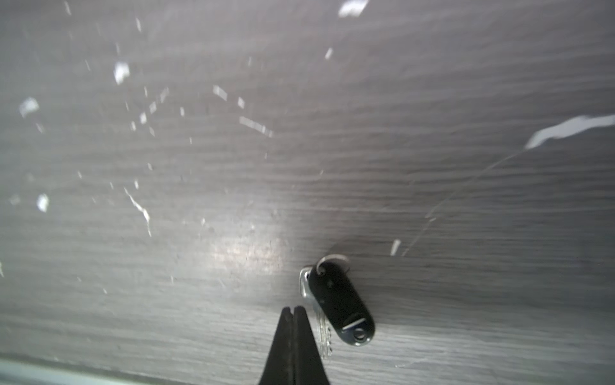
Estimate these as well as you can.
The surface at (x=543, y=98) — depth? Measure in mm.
96 mm
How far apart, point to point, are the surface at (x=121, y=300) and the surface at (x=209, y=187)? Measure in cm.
10.1 cm
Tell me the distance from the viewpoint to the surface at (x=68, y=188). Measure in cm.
14.6 cm
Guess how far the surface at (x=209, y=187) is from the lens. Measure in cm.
12.8 cm
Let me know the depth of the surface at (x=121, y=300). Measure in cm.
14.9 cm
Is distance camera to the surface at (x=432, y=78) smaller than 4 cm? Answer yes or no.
no
